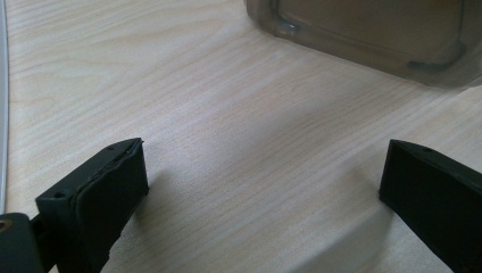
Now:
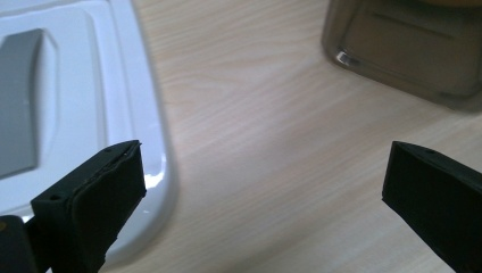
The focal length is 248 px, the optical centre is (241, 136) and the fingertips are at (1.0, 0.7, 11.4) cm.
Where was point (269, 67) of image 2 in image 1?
[174, 42]
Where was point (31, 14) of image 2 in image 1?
out of view
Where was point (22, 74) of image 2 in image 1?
out of view
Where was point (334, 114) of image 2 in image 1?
[261, 101]
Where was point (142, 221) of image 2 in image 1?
out of view
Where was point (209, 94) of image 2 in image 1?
[81, 85]
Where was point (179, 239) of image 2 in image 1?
out of view
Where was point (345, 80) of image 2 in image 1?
[278, 52]
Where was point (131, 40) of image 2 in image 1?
out of view
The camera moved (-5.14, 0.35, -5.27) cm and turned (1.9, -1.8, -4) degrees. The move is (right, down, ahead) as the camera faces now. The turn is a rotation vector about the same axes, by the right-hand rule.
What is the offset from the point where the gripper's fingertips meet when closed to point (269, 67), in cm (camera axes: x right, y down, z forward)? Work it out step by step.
In image 1: (174, 42)
Lens distortion: small
With the camera's turn undone = (174, 42) rotated by (-1.9, 1.8, 4) degrees = (189, 48)
Shift in x = 189 - 269 = -80 px
Pixels from centre = 189 - 241 = -52 px
Depth = (focal length * move right - pixels from centre * move ahead) / shift = (248 * (-5.14) - (-52) * (-5.27)) / (-80) = (-1274.72 - 274.04) / (-80) = -1548.76 / (-80) = 19.4 cm
Right of the camera = (x - centre x) * depth / focal length = (269 - 241) * 19.4 / 248 = 2.2 cm
Down from the camera = (y - centre y) * depth / focal length = (67 - 136) * 19.4 / 248 = -5.4 cm
From the fingertips = (right, down, depth) - fingertips = (2.2, -5.4, 19.4) - (1.0, 0.7, 11.4) = (1.2, -6.1, 8.0) cm
Between the fingers? no
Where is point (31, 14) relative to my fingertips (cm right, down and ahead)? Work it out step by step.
In image 1: out of view, so can't triangulate
Depth: about 20.9 cm
Right of the camera: about -17.9 cm
Down from the camera: about -10.4 cm
From the fingertips = (right, down, depth) - fingertips = (-17.9, -10.4, 20.9) - (1.0, 0.7, 11.4) = (-18.9, -11.1, 9.5) cm
Between the fingers? no
